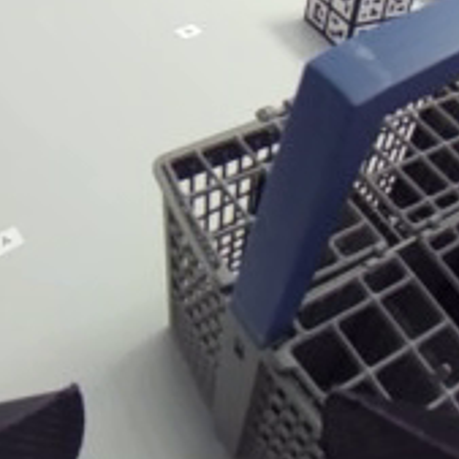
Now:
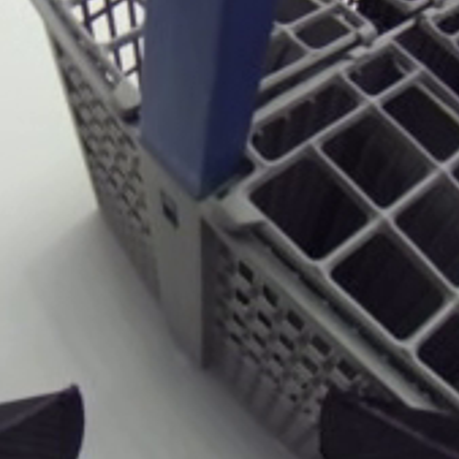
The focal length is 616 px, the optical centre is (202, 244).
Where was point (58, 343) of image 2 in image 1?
[129, 431]
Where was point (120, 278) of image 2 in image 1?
[177, 388]
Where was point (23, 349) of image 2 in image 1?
[98, 436]
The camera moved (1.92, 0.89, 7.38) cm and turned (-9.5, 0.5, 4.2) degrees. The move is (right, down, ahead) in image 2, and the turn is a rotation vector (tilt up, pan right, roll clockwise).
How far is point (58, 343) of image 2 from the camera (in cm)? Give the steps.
In image 1: (129, 431)
Lens distortion: too large to triangulate
Estimated depth ≈ 22.0 cm
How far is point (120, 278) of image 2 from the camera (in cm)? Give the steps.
In image 1: (177, 388)
Lens distortion: small
Corrected for the turn = (177, 388) rotated by (9.5, -0.5, -4.2) degrees = (179, 285)
Shift in x = 179 - 120 = 59 px
Pixels from centre = 179 - 202 = -23 px
Depth = (focal length * move right - pixels from centre * move ahead) / shift = (616 * 1.92 - (-23) * 7.38) / 59 = (1182.72 - (-169.74)) / 59 = 1352.46 / 59 = 22.9 cm
